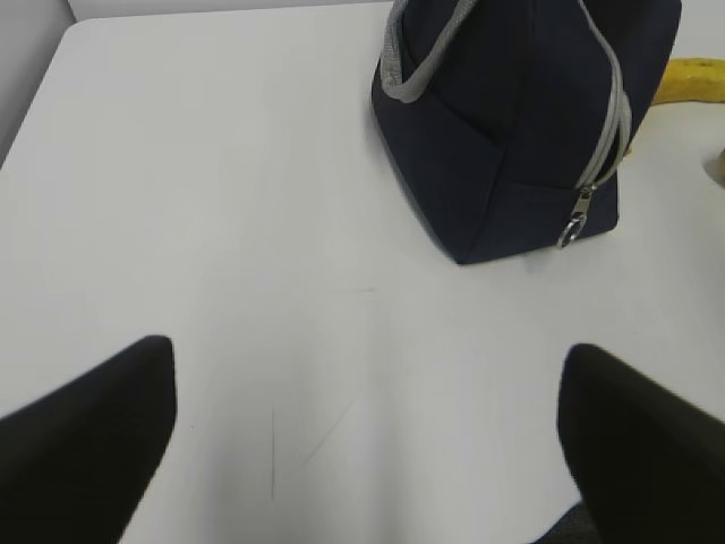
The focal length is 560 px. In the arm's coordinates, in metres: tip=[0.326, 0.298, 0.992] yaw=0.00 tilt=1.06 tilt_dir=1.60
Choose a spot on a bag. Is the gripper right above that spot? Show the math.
Bag: pixel (512, 102)
Going straight down, the gripper lands: below the image
Error right in the image ≈ 0.080 m
Error up in the image ≈ 0.232 m
Image right, in the arm's axes = (cos(yaw), sin(yaw)) = (cos(0.00), sin(0.00)) = (1.000, 0.000)
Image up, in the arm's axes = (-sin(yaw), cos(yaw)) = (0.000, 1.000)
Move = error right * image right + error up * image up = 0.080 * (1.000, 0.000) + 0.232 * (0.000, 1.000) = (0.080, 0.232) m
New position = tip + move = (0.326, 0.298) + (0.080, 0.232) = (0.406, 0.530) m
Distance to move = sqrt(0.080^2 + 0.232^2) = 0.245 m
Lined up (within 0.02 m)? 0.245 >= 0.02, so no
